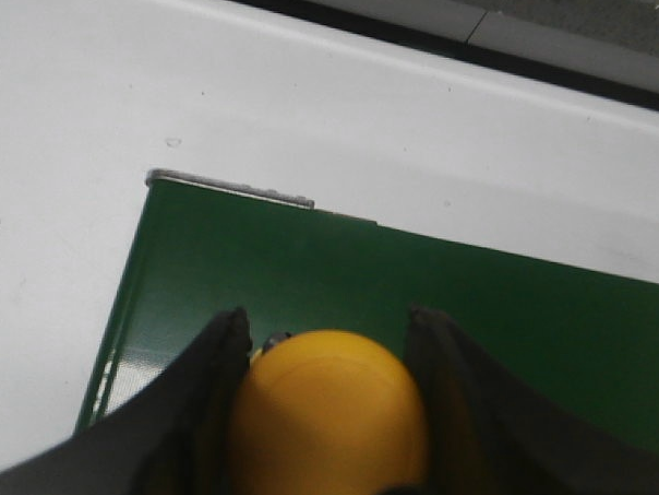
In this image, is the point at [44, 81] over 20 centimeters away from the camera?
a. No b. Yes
b
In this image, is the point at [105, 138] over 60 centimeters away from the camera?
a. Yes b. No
b
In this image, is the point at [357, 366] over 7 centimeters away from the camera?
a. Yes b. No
a
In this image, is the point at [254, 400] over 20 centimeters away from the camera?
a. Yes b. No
b
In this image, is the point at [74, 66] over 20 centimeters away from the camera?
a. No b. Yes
b
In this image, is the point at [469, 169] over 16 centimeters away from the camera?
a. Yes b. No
a
